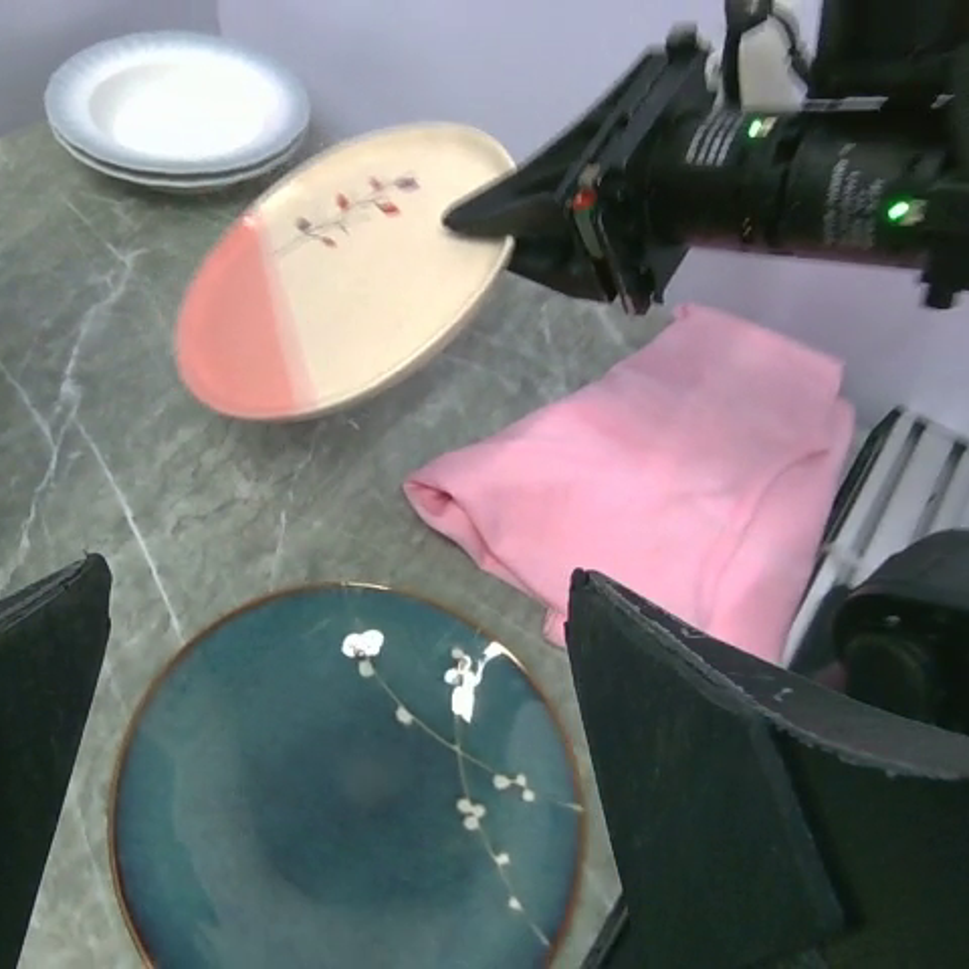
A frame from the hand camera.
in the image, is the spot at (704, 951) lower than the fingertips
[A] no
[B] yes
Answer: B
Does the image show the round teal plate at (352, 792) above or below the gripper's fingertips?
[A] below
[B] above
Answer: A
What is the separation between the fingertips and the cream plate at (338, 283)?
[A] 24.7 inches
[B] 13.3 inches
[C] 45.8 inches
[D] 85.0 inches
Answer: B
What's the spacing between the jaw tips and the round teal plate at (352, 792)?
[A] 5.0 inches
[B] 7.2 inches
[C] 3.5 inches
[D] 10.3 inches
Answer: D
